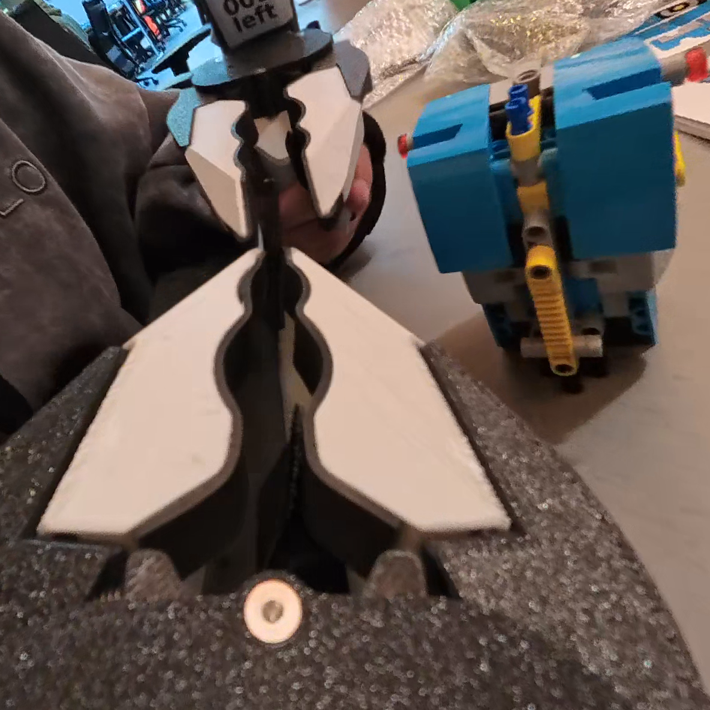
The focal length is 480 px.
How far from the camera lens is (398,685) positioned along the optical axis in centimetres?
5.1

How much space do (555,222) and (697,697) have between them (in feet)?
0.41

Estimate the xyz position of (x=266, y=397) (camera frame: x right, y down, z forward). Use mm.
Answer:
(-49, 21, 253)

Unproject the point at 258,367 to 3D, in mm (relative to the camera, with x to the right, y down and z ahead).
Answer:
(-56, 6, 265)

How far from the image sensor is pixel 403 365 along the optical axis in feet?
0.31

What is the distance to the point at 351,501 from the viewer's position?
7.0 centimetres

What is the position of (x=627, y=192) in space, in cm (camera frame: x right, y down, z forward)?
(6.9, -4.3, 13.5)

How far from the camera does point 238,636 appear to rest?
5.2 cm

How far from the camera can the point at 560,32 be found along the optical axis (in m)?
0.33

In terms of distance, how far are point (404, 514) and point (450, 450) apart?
0.01 meters

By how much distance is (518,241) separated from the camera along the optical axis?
6.35 inches

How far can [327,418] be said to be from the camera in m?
0.08

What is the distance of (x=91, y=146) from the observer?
31.4 centimetres

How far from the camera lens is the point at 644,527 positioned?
6.87 inches
